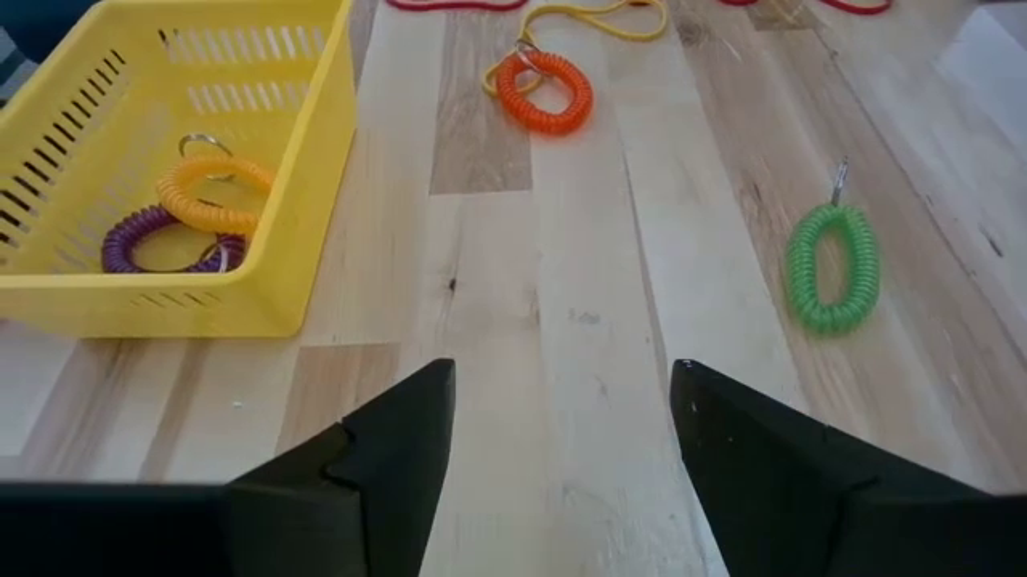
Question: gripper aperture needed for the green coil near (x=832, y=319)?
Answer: Roughly 33 mm.

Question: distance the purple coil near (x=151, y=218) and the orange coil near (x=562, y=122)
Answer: Roughly 183 mm.

